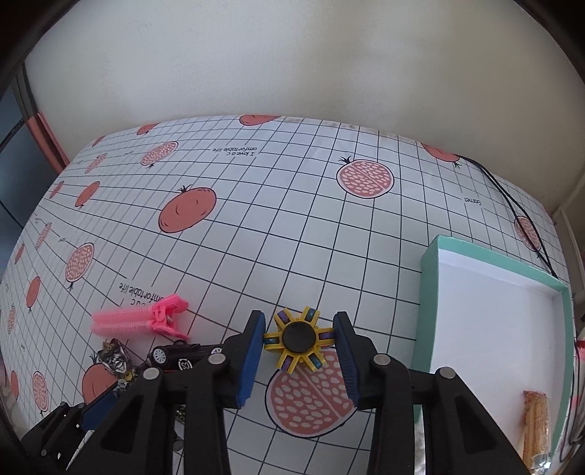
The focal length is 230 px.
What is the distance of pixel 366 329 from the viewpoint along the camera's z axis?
0.15 meters

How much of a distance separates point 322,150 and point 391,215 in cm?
12.4

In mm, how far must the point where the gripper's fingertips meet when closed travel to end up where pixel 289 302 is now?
37

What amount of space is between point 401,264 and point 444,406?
0.464ft

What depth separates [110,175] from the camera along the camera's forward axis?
28.4 centimetres

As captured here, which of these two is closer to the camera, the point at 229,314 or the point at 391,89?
the point at 229,314

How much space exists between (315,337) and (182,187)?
233 millimetres

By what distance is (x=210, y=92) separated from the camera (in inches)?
13.40

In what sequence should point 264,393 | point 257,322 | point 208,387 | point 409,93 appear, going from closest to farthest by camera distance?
point 208,387 < point 257,322 < point 264,393 < point 409,93

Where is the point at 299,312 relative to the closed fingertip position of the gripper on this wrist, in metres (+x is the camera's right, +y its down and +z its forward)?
(0.001, 0.003, 0.032)

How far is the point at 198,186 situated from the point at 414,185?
0.25 m

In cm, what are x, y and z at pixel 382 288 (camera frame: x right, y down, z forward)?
(6.8, 2.4, 16.7)

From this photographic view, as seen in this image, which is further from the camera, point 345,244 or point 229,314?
point 345,244

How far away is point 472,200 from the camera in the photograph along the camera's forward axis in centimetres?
21.3

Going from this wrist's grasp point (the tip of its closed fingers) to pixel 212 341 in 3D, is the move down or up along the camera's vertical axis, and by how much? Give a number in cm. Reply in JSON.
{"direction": "down", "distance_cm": 2.5}

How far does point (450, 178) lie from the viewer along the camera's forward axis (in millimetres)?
231

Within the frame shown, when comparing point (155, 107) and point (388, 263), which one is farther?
point (155, 107)

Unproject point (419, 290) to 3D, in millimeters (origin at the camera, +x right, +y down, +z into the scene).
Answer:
(101, 26, 164)

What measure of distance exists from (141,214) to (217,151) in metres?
0.13

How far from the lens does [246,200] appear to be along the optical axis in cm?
21.9

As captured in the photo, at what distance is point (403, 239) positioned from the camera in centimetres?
18.8

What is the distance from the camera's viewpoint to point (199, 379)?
65 millimetres

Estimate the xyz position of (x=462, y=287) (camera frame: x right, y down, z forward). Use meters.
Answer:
(0.145, 0.025, 0.156)

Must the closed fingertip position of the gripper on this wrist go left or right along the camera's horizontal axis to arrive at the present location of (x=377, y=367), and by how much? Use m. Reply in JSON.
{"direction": "right", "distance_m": 0.028}

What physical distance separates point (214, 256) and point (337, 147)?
201 mm

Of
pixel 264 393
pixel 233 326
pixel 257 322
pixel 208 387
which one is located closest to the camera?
pixel 208 387

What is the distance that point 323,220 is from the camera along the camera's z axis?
0.20m
